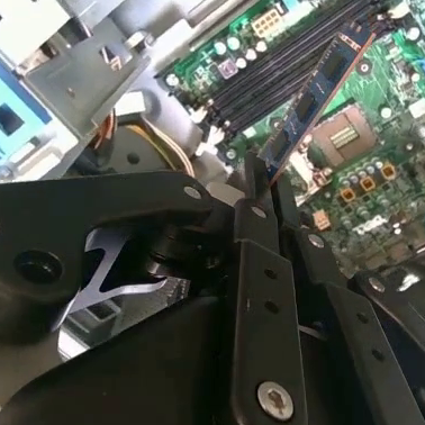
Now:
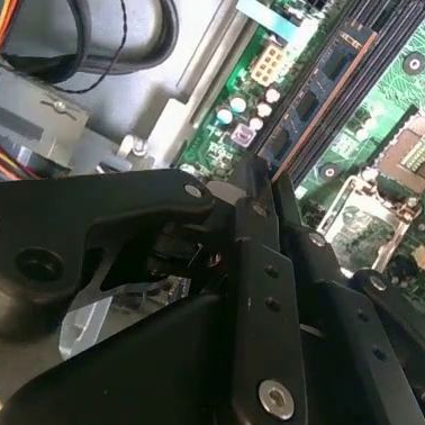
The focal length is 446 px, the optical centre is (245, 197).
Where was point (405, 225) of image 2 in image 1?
[316, 187]
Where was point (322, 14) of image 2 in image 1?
[316, 3]
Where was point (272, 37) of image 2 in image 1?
[277, 4]
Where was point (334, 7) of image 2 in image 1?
[326, 2]
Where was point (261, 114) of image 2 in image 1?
[247, 56]
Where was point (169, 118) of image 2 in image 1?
[174, 34]
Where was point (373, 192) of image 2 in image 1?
[303, 152]
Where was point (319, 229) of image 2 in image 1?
hidden
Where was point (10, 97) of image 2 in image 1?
out of view
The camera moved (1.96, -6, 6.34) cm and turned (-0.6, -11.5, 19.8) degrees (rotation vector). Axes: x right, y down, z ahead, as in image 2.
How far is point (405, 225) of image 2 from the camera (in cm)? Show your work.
Same point in image 1: (316, 187)
Lens distortion: small
Corrected for the turn = (316, 187) rotated by (0.6, 11.5, -19.8) degrees = (401, 141)
Parallax in y = 141 - 225 = -84 px
Pixels from centre = 141 - 197 = -56 px
Depth = (focal length × move down - pixels from centre × move ahead) / parallax = (446 × (-6) - (-56) × 6.34) / (-84) = (-2676 - (-355.04)) / (-84) = -2320.96 / (-84) = 27.6 cm
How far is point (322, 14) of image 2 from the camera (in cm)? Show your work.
Same point in image 1: (316, 3)
Lens distortion: small
Corrected for the turn = (316, 3) rotated by (0.6, 11.5, -19.8) degrees = (335, -39)
Parallax in y = -39 - 14 = -53 px
Pixels from centre = -39 - 197 = -236 px
Depth = (focal length × move down - pixels from centre × move ahead) / parallax = (446 × (-6) - (-236) × 6.34) / (-53) = (-2676 - (-1496.24)) / (-53) = -1179.76 / (-53) = 22.3 cm
